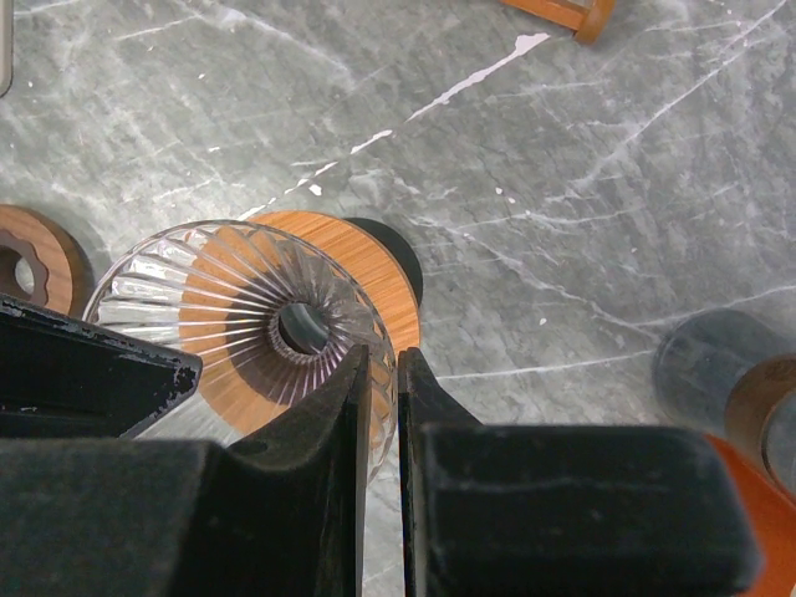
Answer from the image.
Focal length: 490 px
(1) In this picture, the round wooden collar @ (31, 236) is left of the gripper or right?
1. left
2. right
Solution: 1.
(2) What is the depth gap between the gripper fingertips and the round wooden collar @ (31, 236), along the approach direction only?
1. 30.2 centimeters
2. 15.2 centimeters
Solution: 2.
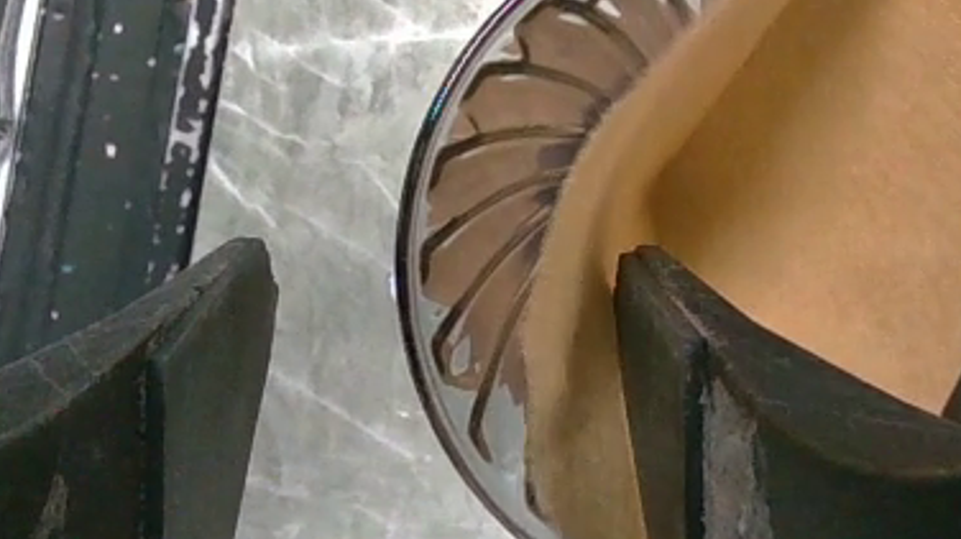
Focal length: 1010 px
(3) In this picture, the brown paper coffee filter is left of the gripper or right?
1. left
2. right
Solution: 2.
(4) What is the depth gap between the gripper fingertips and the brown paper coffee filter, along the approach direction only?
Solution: 1.7 centimeters
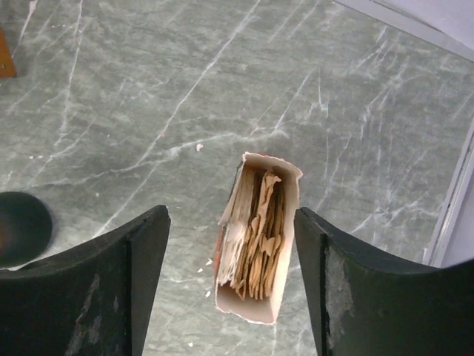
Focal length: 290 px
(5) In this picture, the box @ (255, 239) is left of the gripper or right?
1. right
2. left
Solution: 1.
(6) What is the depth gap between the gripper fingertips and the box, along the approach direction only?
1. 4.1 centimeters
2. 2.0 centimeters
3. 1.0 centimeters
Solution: 1.
